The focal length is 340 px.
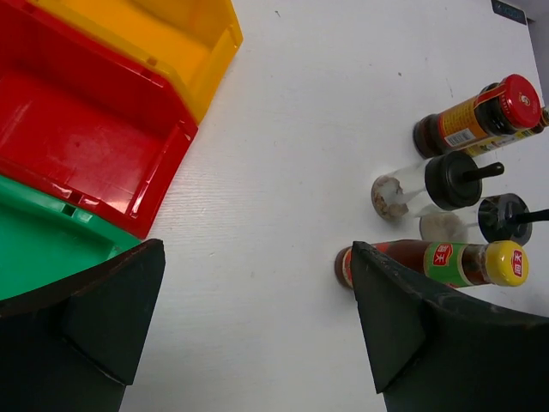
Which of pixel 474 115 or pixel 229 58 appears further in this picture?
pixel 474 115

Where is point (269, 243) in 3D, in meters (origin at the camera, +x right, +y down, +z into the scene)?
(0.002, 0.037, 0.370)

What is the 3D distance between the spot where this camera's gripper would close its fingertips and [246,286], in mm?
212

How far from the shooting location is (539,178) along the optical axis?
2.000ft

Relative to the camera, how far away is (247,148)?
379 millimetres

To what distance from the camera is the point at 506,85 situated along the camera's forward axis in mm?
376

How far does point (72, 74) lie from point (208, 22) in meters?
0.145

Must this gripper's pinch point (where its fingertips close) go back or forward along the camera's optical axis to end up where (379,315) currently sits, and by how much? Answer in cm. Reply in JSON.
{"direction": "back", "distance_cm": 4.1}

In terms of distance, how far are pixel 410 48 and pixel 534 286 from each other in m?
0.437

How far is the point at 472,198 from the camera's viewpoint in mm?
356

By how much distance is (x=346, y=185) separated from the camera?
42.7 cm

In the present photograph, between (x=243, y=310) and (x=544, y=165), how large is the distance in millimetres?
636

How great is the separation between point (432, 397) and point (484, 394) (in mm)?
18

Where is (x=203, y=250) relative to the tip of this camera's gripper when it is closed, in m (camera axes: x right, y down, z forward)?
(-0.059, 0.024, 0.190)

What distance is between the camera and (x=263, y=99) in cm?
39.8

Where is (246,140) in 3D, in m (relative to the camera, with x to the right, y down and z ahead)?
(-0.024, -0.078, 0.380)

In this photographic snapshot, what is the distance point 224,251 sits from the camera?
34.8 cm

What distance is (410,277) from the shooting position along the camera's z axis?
99 mm

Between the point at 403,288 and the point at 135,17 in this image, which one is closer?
the point at 403,288

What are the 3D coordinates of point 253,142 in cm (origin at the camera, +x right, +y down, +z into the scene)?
(-1.6, -7.5, 38.3)

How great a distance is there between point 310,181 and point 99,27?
0.257 meters

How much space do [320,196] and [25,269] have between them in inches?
11.92

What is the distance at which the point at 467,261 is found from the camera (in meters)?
0.257

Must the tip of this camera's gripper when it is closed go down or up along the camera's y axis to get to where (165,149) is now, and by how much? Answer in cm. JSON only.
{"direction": "up", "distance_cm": 6.9}

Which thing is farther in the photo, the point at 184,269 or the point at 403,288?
the point at 184,269

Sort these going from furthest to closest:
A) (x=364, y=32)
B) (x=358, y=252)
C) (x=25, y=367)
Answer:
(x=364, y=32) > (x=358, y=252) > (x=25, y=367)

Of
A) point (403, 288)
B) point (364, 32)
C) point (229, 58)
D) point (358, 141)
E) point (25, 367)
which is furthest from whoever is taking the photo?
point (364, 32)
